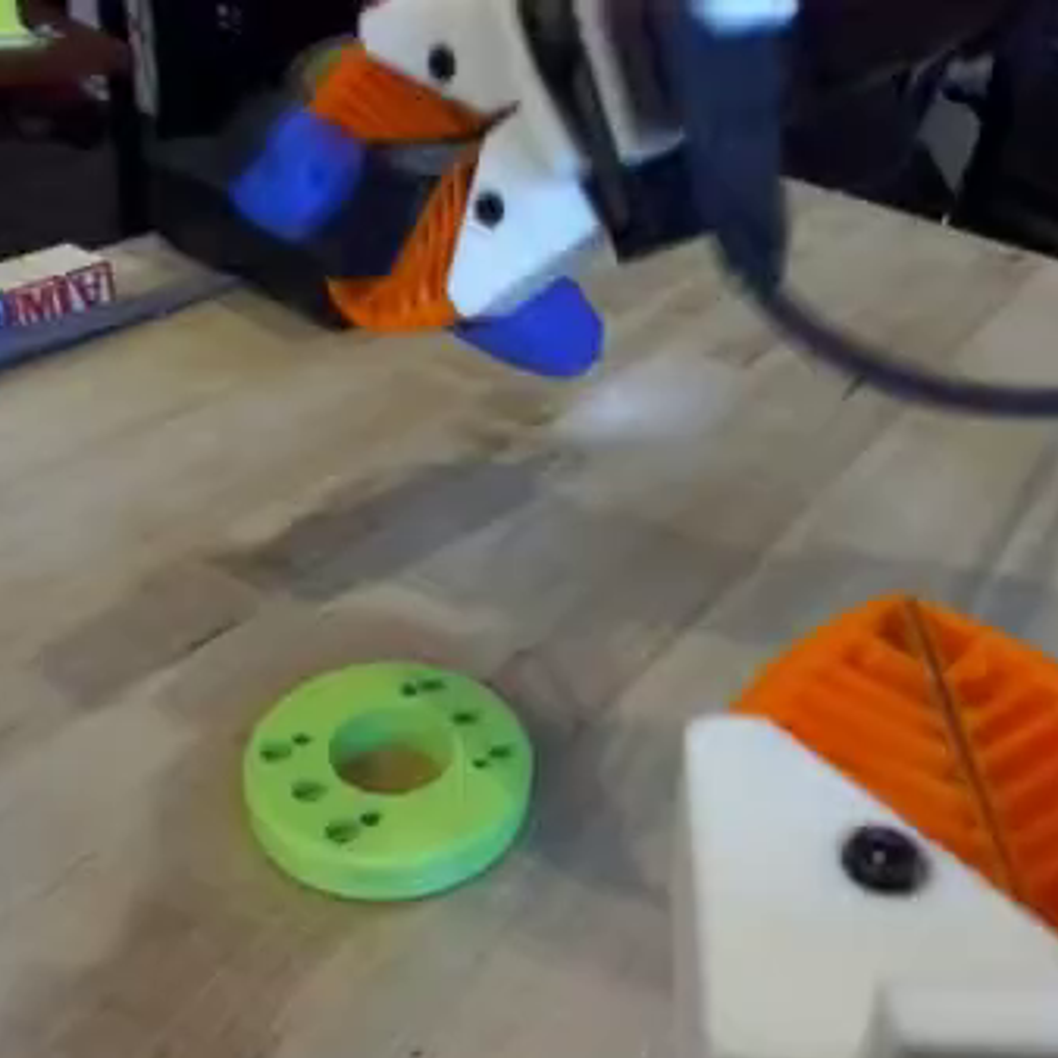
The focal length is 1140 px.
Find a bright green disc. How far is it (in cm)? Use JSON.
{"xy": [386, 752], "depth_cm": 37.5}
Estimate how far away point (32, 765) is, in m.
0.359
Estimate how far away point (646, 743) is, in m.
0.404
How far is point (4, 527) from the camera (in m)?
0.454
